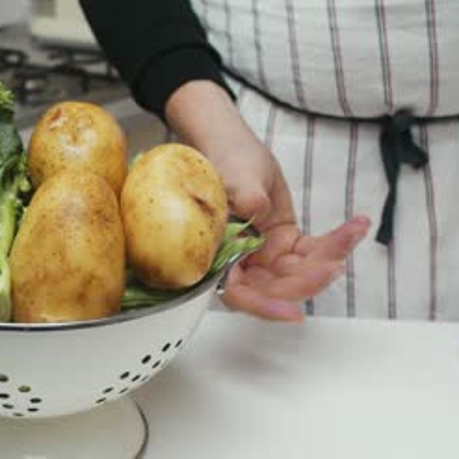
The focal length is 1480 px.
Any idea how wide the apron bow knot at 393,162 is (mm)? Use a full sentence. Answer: The physical width of the apron bow knot at 393,162 comes out to 37 millimetres.
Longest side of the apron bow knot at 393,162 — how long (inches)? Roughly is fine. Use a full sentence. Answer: The longest measurement of the apron bow knot at 393,162 is around 5 inches.
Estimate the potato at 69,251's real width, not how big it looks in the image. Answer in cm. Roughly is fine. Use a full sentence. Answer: The estimated width of the potato at 69,251 is 7 centimetres.
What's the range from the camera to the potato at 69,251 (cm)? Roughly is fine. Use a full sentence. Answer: Along the camera's viewing axis, the potato at 69,251 is 87 centimetres out.
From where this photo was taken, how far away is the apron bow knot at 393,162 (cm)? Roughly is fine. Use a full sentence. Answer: From where the picture was taken, the apron bow knot at 393,162 is about 136 centimetres away.
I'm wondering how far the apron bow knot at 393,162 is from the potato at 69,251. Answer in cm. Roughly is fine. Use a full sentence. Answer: Measured point to point, the potato at 69,251 and the apron bow knot at 393,162 are 57 centimetres apart.
